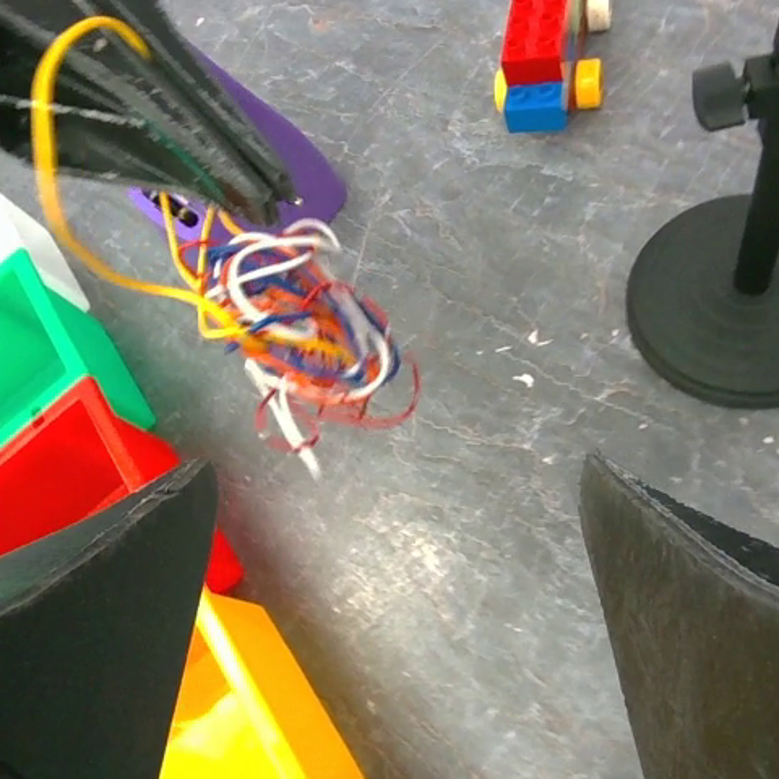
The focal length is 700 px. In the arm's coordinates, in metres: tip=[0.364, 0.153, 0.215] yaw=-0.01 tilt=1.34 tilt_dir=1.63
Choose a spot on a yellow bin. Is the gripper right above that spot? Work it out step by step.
Yellow bin: pixel (241, 653)
Spot straight below the gripper: (528, 607)
Gap right in the image: about -0.107 m
Gap up in the image: about -0.022 m
Image right, in the arm's axes = (cos(yaw), sin(yaw)) = (cos(-0.01), sin(-0.01)) = (1.000, -0.010)
Image up, in the arm's axes = (-sin(yaw), cos(yaw)) = (0.010, 1.000)
Move = gap right * image right + gap up * image up = -0.107 * (1.000, -0.010) + (-0.022) * (0.010, 1.000) = (-0.107, -0.021) m
Target = tip + move = (0.364, 0.153) + (-0.107, -0.021) = (0.257, 0.132) m
Length of the move = sqrt((-0.107)^2 + (-0.021)^2) = 0.109 m
Lined up (within 0.02 m)? 0.109 >= 0.02, so no
